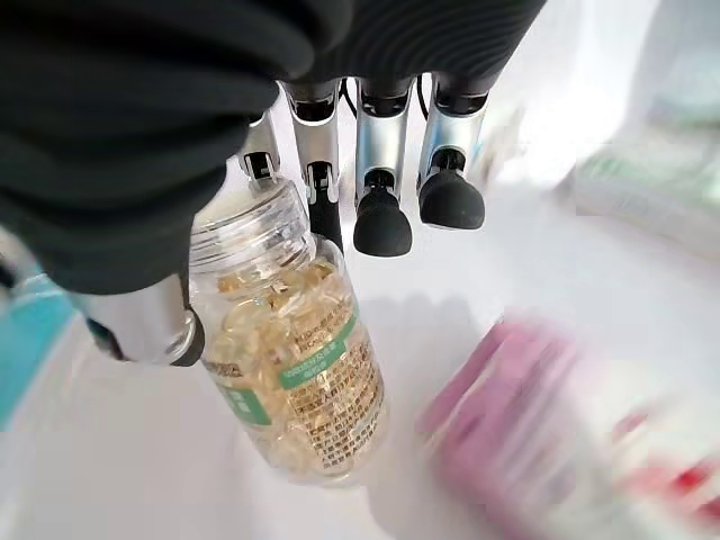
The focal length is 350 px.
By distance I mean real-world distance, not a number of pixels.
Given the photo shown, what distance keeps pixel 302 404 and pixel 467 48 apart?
0.082 m

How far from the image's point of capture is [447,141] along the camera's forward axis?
0.098 m

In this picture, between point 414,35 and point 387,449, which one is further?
point 387,449

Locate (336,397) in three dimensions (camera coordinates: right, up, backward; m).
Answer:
(-0.004, -0.031, -0.087)

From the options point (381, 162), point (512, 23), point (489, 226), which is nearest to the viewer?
point (512, 23)

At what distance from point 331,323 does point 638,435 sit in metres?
0.114

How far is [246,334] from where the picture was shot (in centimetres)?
7.9

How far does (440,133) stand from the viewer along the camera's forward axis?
0.319ft

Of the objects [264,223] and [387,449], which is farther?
[387,449]

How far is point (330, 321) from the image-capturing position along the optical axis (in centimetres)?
8.3

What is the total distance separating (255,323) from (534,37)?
1.345 feet

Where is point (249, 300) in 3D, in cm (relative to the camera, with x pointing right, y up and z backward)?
(-2.4, -0.6, -7.9)

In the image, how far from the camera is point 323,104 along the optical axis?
0.297ft

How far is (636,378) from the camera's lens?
127 millimetres

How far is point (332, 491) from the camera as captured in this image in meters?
0.158

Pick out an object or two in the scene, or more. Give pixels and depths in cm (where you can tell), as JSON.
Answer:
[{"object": "bottle", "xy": [296, 358], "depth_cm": 8.0}, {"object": "pink packet", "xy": [529, 433]}]

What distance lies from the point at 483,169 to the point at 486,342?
178 millimetres

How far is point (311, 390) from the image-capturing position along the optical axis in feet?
0.275
